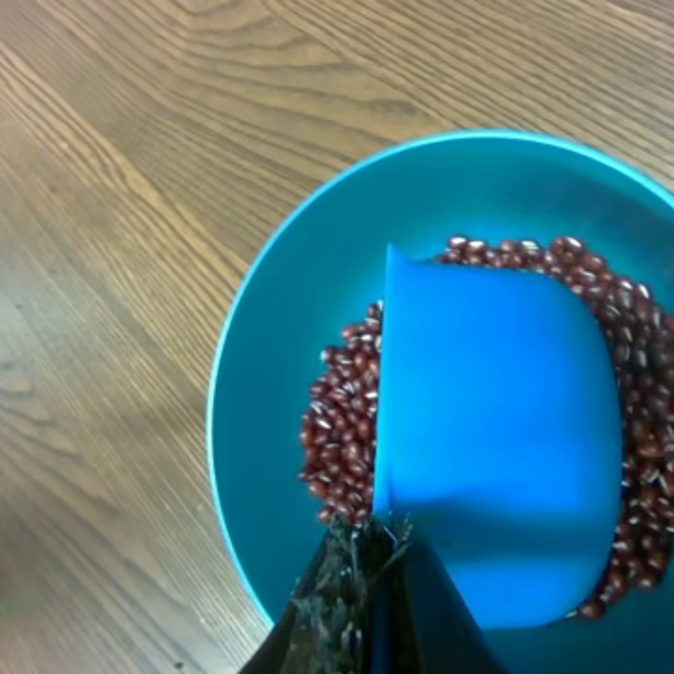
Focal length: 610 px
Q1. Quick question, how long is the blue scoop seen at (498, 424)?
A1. 7.4 cm

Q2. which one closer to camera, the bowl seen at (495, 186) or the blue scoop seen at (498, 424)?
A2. the blue scoop

